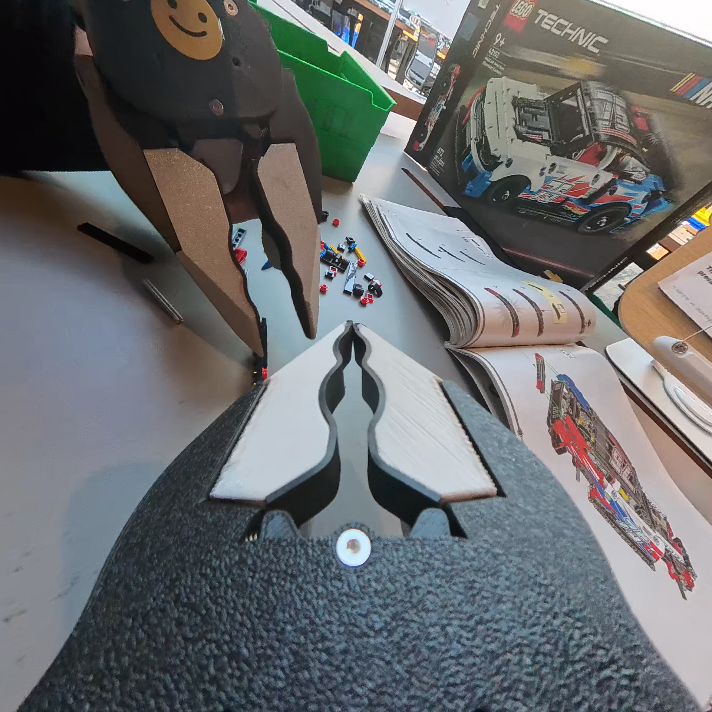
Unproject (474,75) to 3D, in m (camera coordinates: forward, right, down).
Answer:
(0.489, 0.193, -0.460)

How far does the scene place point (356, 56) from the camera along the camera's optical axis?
0.719 metres

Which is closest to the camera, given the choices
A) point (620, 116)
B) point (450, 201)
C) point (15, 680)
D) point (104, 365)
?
point (15, 680)

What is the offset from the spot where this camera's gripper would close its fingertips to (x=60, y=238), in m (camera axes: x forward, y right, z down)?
(0.041, -0.191, -0.062)

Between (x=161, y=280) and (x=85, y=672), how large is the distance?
0.212 m

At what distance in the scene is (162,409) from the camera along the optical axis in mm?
156

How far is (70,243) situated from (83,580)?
0.644 feet

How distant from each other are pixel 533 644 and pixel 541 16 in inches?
25.86

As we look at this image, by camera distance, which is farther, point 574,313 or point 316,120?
point 316,120

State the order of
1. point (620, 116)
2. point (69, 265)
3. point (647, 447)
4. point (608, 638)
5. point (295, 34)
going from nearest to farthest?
point (608, 638) < point (69, 265) < point (647, 447) < point (620, 116) < point (295, 34)

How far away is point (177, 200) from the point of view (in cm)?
13.2

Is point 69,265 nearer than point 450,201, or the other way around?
point 69,265

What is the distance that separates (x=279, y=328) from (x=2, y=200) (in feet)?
0.635

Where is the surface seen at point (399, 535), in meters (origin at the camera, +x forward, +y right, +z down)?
(0.163, 0.024, 0.098)

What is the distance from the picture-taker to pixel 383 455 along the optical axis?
7.3 centimetres

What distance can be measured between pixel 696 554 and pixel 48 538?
41.7 centimetres

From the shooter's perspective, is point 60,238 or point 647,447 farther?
point 647,447

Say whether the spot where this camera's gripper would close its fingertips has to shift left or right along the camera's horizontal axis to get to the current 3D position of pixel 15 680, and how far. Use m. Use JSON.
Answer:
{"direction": "left", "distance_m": 0.106}

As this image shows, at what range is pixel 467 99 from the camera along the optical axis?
0.506 metres

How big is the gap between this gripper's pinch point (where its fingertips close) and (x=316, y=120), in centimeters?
32.3

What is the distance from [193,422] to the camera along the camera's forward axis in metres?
0.158

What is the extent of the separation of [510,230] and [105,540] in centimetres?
57.5

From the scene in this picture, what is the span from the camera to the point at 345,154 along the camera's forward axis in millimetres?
386

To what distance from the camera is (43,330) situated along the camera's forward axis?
6.20 inches

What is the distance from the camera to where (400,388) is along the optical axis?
9.4 cm

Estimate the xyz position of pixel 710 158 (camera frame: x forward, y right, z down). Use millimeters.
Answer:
(307, 364, -202)

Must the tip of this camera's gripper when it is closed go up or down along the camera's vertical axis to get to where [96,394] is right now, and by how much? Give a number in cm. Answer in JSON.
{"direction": "down", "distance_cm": 3.3}
